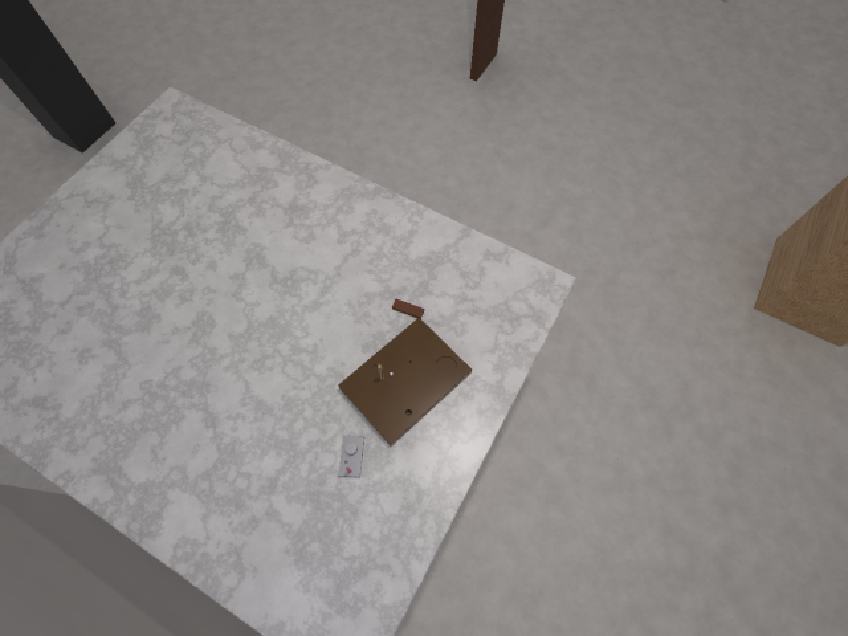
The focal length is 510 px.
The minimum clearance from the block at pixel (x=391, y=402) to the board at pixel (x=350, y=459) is 2.4 centimetres.
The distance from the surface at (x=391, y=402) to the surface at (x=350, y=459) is 12.3 centimetres.
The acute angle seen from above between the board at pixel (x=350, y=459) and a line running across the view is 87 degrees.
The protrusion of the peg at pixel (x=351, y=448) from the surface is 1.1 centimetres.
